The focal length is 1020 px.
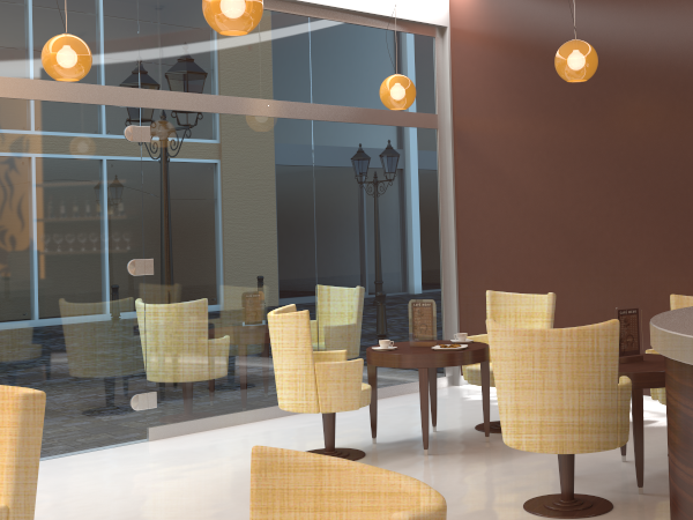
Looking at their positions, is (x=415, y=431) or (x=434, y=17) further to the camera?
(x=434, y=17)

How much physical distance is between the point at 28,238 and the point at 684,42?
5.11m

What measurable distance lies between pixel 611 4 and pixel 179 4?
354cm

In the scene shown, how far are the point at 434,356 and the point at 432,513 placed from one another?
5.13 meters

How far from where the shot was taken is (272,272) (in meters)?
8.61

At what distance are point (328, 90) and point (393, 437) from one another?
10.4 feet

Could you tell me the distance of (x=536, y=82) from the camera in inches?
357

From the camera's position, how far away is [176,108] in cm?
801

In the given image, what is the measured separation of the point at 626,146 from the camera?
8325 mm

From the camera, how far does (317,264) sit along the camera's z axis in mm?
8918

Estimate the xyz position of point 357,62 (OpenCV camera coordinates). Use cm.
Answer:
(10, -178, 922)

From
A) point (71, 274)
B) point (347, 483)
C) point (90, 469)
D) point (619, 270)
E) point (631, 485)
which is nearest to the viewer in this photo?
point (347, 483)

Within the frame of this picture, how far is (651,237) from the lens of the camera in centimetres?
815

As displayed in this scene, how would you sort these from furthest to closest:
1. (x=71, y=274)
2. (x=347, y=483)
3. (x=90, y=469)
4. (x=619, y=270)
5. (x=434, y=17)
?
1. (x=434, y=17)
2. (x=619, y=270)
3. (x=71, y=274)
4. (x=90, y=469)
5. (x=347, y=483)

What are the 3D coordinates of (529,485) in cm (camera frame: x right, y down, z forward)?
(106, 131, 596)

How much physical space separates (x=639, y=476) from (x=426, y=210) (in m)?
4.56

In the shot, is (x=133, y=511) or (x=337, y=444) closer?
(x=133, y=511)

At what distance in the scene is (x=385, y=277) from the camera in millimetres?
9430

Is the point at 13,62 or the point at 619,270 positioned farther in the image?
the point at 619,270

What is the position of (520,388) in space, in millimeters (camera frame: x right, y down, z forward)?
(890, 659, 5224)

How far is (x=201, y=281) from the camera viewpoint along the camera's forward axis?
8.18 metres

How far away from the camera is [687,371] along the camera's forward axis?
361 centimetres

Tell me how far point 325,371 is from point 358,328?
8.44 feet
